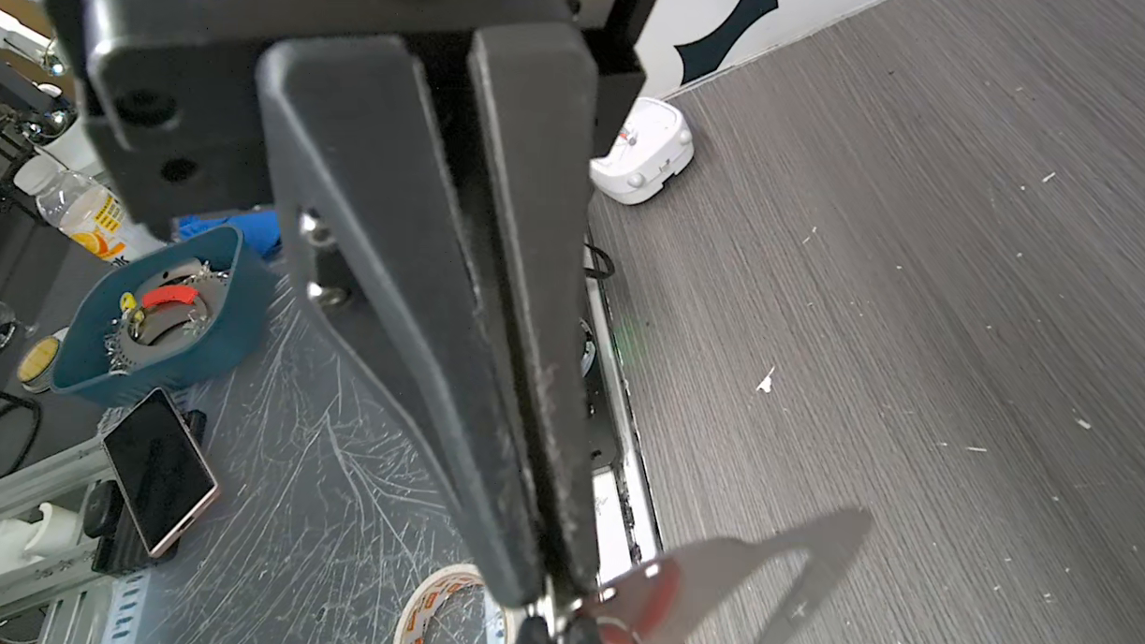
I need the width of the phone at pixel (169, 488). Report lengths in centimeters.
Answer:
About 8.3cm.
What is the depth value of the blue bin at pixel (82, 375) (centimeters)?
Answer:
70.2cm.
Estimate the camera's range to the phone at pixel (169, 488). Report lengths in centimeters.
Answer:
58.3cm from the camera.
